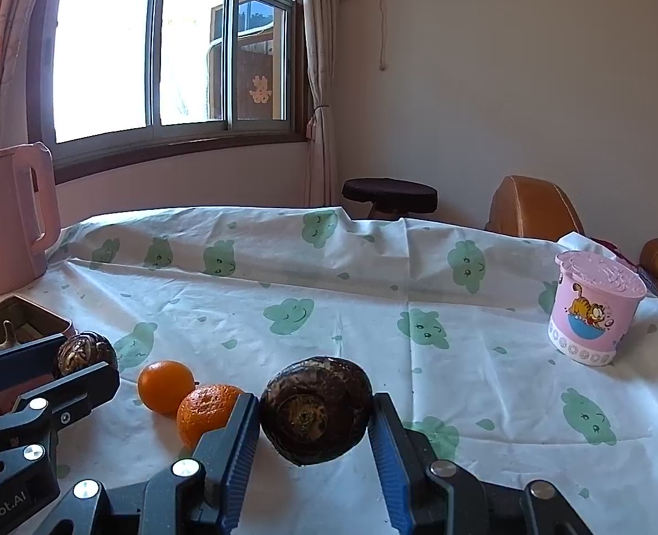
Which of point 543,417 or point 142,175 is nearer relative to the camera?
point 543,417

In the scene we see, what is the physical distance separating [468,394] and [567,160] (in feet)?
7.681

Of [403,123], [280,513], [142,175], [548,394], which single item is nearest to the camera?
[280,513]

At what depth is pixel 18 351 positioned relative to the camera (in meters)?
0.109

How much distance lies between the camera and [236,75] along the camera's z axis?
1.681 metres

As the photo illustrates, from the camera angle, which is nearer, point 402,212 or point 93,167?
point 93,167

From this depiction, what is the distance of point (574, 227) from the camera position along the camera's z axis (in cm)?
99.4

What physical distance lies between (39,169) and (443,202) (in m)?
2.334

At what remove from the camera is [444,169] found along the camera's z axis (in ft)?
7.350

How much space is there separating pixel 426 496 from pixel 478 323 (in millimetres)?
276

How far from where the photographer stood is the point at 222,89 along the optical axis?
5.509 ft

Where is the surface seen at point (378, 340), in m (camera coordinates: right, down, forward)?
(0.042, 0.060, 0.280)

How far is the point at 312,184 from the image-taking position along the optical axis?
2.356 meters

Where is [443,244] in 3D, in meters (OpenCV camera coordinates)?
(0.130, -0.028, 0.377)

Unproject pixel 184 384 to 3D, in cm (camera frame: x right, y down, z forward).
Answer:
(-9.1, 7.2, 19.4)

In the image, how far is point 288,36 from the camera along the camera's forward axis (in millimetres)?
1947

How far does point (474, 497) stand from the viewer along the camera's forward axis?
5.7 cm

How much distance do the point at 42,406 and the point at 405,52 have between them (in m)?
2.632

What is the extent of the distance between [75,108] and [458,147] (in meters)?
2.202

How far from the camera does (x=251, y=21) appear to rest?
1723 millimetres

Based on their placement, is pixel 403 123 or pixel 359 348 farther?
pixel 403 123

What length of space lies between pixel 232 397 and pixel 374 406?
0.318ft

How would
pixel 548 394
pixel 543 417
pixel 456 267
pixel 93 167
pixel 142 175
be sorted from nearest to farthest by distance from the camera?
pixel 543 417 → pixel 548 394 → pixel 456 267 → pixel 93 167 → pixel 142 175
